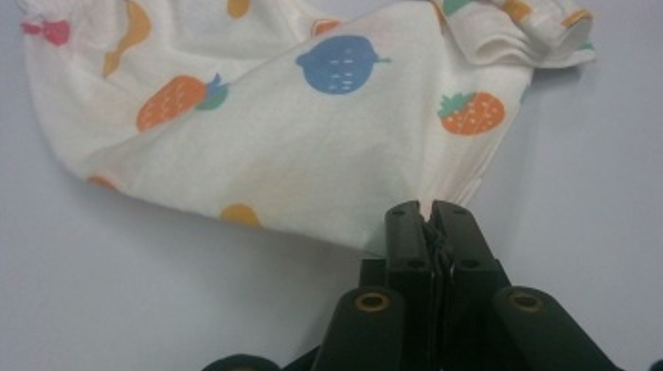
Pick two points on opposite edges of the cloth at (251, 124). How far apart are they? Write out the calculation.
Actual span ≈ 19.4 cm
Edge pixels: (42, 124), (508, 124)
Apparent span = 508 - 42 = 466 px
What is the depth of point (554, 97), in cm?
18.1
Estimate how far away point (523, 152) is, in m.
0.168
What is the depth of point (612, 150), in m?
0.168
